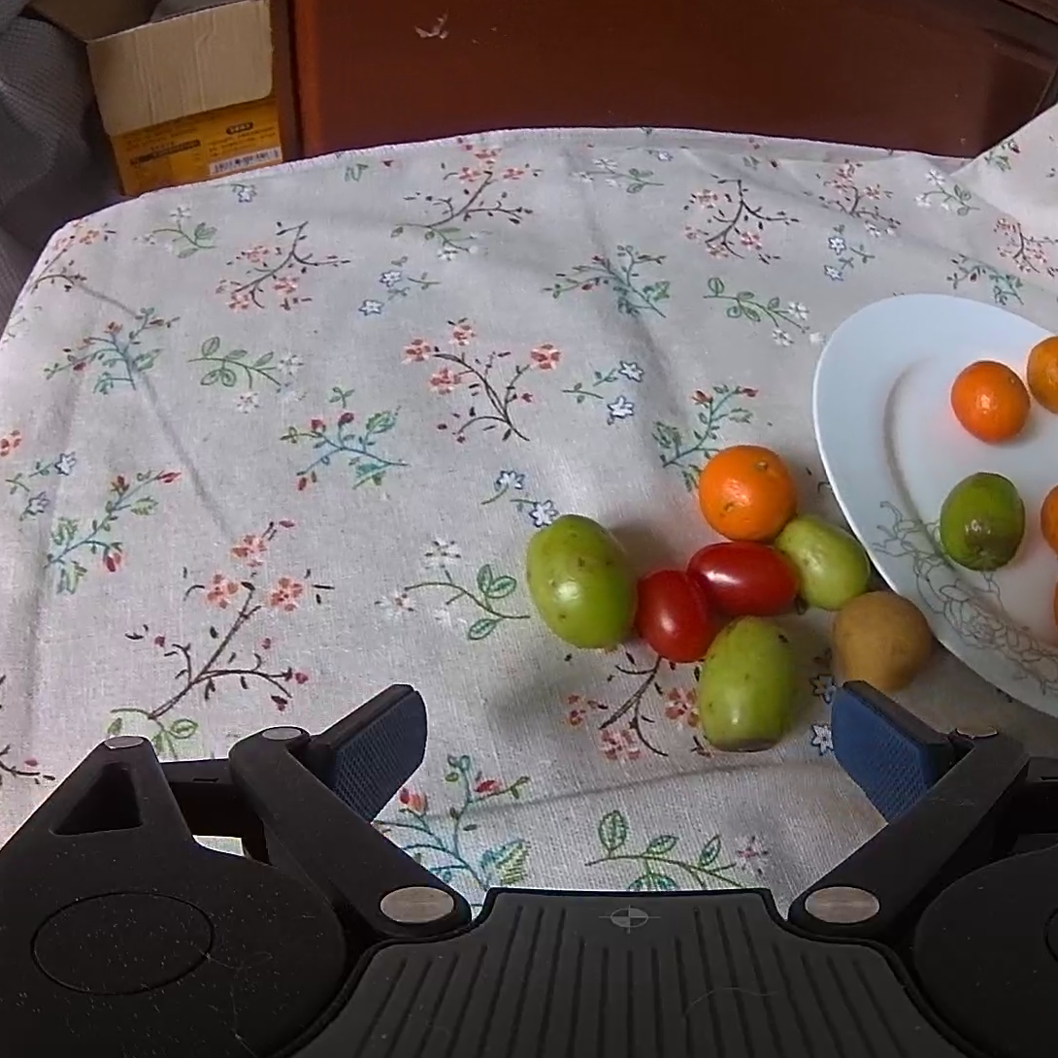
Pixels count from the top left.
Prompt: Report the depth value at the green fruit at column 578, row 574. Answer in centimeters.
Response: 18.2 cm

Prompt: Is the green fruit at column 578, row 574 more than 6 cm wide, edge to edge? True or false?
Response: false

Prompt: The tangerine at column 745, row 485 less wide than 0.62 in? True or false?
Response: false

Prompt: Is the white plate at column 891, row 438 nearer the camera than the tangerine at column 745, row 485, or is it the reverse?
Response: the tangerine

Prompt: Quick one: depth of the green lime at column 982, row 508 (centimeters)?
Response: 21.2 cm

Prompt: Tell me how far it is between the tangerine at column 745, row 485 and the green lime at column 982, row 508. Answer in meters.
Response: 0.079 m

